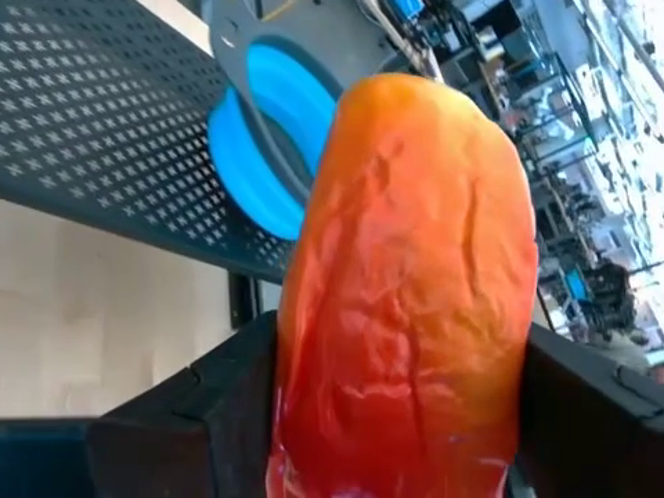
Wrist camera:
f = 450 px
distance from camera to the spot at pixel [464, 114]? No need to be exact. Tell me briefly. The depth of the spot at pixel [464, 114] is 0.09 m.
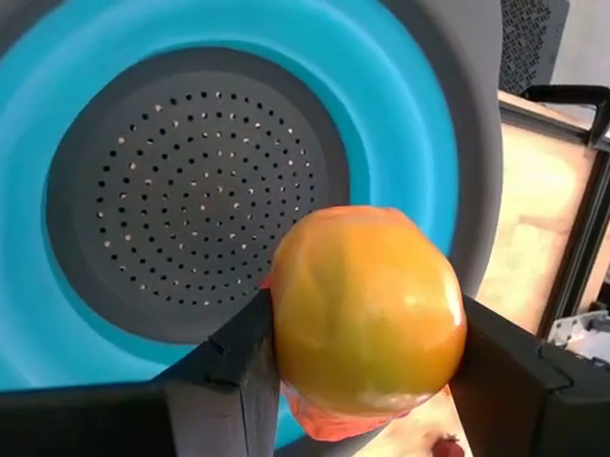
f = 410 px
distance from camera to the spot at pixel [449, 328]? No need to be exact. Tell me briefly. The depth of the spot at pixel [449, 328] is 0.08 m.
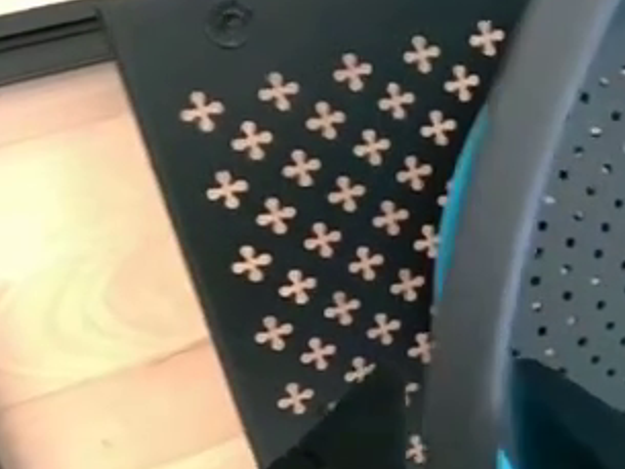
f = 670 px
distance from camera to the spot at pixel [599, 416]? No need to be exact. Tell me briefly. The depth of the spot at pixel [599, 416] is 0.08 m.
